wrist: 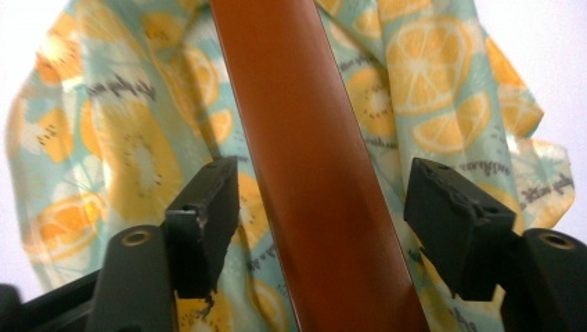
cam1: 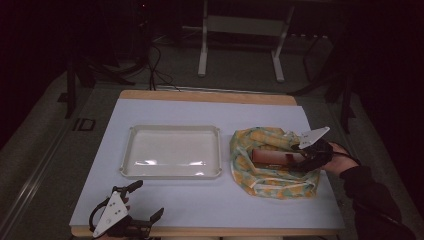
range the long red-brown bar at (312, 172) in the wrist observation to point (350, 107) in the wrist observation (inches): 1.3
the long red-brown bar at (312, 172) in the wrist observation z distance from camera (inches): 4.4
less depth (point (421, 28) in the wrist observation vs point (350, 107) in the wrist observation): point (350, 107) in the wrist observation
